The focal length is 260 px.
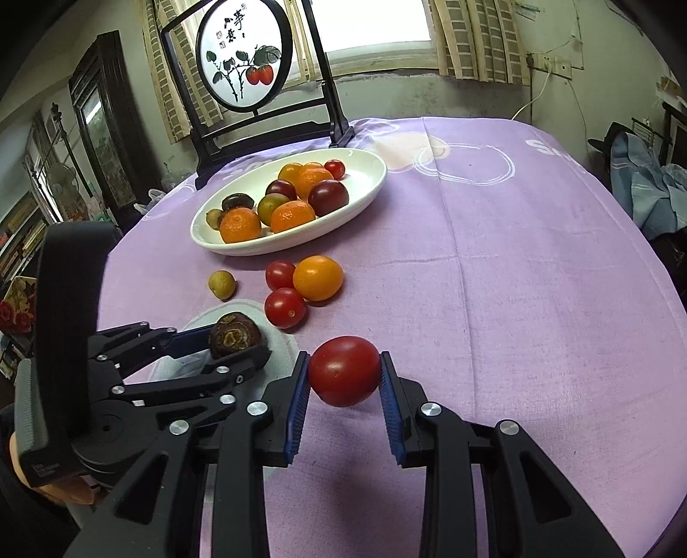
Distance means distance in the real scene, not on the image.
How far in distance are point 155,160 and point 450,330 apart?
1863 millimetres

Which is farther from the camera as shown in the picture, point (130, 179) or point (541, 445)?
point (130, 179)

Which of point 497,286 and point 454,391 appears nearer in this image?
point 454,391

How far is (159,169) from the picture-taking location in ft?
4.12

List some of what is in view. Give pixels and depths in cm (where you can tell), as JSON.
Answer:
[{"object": "red tomato", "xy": [344, 370], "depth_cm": 10.2}, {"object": "round painted screen", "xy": [242, 56]}, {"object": "round table", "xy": [515, 279], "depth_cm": 17.5}]

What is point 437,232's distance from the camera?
232 millimetres

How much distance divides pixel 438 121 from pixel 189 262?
0.53m

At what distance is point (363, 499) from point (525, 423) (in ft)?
0.32

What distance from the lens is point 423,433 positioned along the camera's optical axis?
0.07 meters

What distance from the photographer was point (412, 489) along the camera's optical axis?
4.08 inches

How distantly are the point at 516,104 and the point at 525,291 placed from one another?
1.06 meters

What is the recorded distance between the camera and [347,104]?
90.2 cm

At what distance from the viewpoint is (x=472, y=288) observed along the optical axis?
0.18 metres

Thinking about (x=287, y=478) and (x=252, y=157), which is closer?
(x=287, y=478)

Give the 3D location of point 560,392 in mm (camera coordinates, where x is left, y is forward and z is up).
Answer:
(-130, 110, -60)

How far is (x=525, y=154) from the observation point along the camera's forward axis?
0.30m

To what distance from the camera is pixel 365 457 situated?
0.12m

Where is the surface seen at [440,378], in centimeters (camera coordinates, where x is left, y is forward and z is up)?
(-5.6, 14.4, -5.1)
